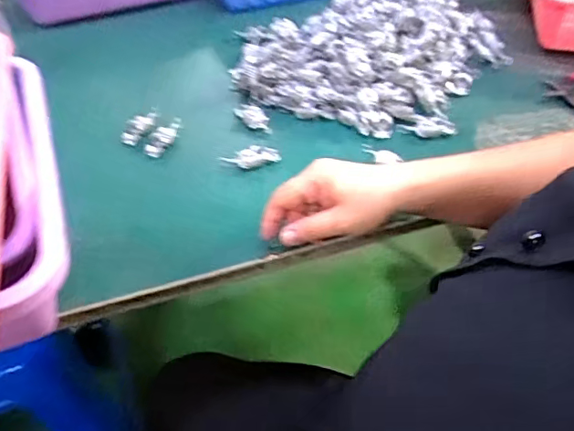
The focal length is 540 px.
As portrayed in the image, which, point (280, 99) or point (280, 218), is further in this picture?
point (280, 99)

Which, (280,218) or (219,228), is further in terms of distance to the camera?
(219,228)

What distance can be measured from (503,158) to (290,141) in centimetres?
21.2

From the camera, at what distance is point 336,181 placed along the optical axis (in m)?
0.439

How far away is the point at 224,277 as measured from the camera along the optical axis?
0.460 meters

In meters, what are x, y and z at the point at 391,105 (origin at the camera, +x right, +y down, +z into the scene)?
(0.115, -0.120, 0.589)

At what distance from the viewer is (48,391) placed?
0.819m

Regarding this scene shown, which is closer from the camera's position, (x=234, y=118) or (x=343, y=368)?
(x=234, y=118)

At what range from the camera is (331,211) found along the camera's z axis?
43.4 centimetres

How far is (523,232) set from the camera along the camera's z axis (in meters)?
0.272

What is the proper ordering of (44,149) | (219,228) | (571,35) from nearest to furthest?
(44,149) < (219,228) < (571,35)

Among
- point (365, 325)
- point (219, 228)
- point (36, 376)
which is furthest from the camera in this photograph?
point (365, 325)

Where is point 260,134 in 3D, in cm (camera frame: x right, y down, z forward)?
(-2.8, -8.6, 57.3)

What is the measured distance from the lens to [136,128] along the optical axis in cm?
57.3

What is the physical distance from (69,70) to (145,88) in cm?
9.2

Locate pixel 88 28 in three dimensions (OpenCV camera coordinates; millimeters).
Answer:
(-258, -243, 703)

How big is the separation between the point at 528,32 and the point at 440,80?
19.9 centimetres

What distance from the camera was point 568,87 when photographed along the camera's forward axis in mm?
620

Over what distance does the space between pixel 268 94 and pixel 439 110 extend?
0.190 meters

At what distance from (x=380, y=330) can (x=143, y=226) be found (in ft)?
2.972

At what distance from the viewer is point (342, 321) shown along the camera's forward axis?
125.6cm

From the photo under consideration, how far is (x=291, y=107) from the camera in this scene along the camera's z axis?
1.980ft
